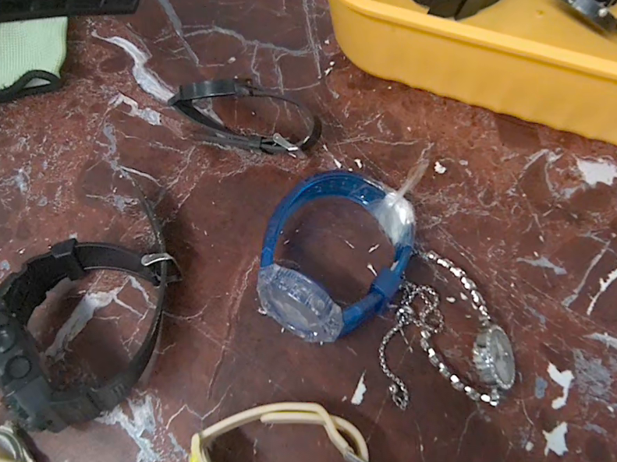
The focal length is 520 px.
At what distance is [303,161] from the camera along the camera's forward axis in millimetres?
284

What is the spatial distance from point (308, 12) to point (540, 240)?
0.606 ft

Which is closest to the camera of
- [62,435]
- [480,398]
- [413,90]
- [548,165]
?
[480,398]

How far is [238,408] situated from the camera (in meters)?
0.243

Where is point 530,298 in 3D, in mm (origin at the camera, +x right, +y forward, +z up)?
(103, 247, -28)

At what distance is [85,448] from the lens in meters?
0.244

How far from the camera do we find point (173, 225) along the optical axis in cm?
27.9

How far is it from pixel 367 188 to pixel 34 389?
0.164 metres

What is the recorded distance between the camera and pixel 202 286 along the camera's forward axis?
0.266 m

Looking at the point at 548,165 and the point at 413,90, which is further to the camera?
the point at 413,90

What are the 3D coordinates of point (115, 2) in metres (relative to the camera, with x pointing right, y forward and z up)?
(-0.073, 0.194, 0.081)

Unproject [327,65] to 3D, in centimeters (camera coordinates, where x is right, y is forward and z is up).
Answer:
(1.1, 30.6, 9.2)

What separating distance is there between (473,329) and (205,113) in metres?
0.180

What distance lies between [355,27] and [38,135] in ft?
0.635

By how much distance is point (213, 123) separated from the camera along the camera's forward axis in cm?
29.1

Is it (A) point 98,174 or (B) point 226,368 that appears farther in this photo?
(A) point 98,174

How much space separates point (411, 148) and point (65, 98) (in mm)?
208

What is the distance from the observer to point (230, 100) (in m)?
0.303

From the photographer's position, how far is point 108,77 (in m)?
0.318

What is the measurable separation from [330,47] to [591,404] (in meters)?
0.218

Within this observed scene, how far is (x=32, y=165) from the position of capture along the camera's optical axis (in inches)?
11.85

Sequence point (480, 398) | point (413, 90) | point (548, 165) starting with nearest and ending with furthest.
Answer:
point (480, 398), point (548, 165), point (413, 90)

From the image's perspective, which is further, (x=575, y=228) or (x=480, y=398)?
(x=575, y=228)
